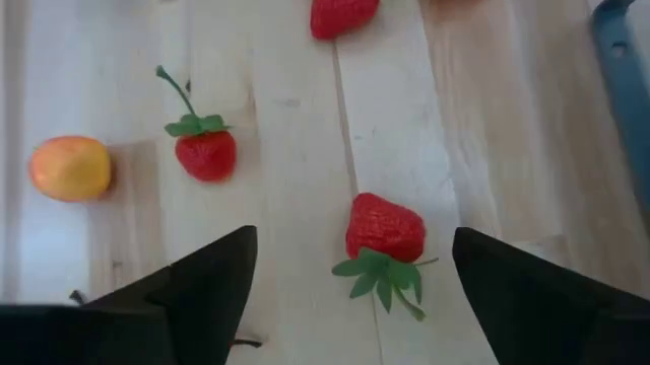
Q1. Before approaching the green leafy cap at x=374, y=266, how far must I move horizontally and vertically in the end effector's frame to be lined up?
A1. right 0.010 m; down 0.024 m

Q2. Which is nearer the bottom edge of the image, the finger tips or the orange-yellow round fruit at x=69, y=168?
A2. the finger tips

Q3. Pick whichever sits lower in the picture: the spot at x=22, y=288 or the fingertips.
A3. the spot at x=22, y=288

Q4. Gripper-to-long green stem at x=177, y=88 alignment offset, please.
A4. left 0.086 m; up 0.042 m

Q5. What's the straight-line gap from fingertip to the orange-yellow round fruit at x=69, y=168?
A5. around 0.126 m

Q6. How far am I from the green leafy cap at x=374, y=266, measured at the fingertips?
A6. around 0.033 m

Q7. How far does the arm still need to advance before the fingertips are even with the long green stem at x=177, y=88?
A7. around 0.077 m

